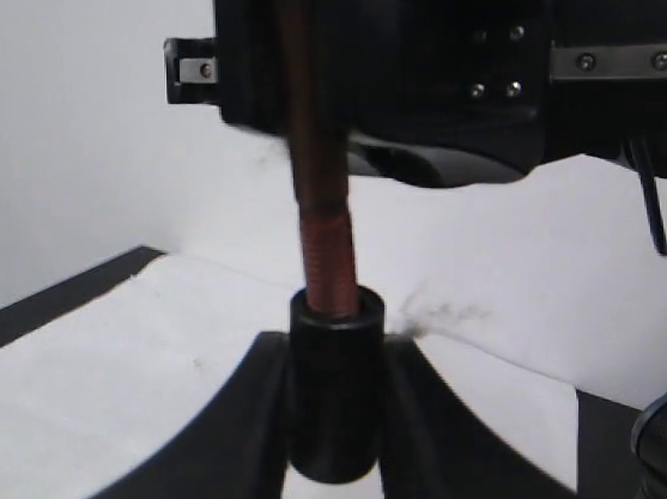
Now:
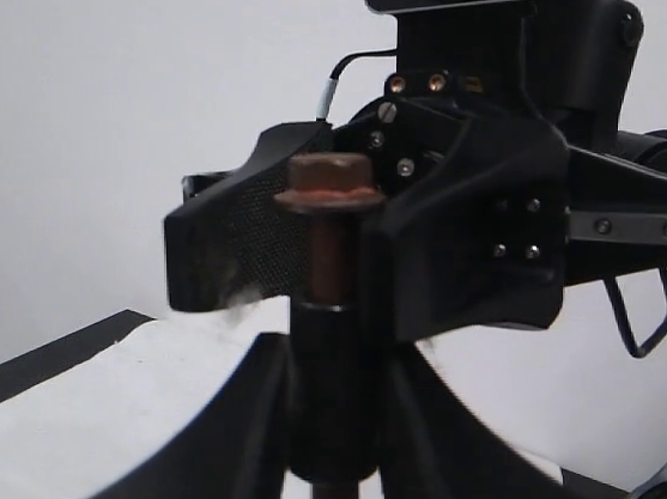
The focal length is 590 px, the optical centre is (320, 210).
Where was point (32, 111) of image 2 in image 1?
[32, 44]
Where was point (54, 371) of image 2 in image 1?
[73, 305]
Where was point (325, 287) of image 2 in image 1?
moved
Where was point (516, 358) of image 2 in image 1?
[533, 283]
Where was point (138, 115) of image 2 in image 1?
[140, 44]
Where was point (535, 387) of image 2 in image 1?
[552, 310]
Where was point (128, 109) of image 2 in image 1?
[129, 38]
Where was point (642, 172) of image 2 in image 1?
moved
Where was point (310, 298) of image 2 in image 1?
moved
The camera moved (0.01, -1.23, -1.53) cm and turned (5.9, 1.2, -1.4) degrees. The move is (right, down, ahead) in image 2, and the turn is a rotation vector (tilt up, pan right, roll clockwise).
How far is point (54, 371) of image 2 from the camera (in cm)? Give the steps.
Same point in image 1: (73, 305)
Lens distortion: small
With the camera's turn undone = (73, 305) rotated by (-5.9, -1.2, 1.4) degrees = (50, 363)
Shift in y = 363 - 371 = -8 px, too small to triangulate
Estimated depth ≈ 75.6 cm
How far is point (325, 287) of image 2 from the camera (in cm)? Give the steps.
Same point in image 1: it moved, so can't triangulate
Estimated depth ≈ 10.5 cm
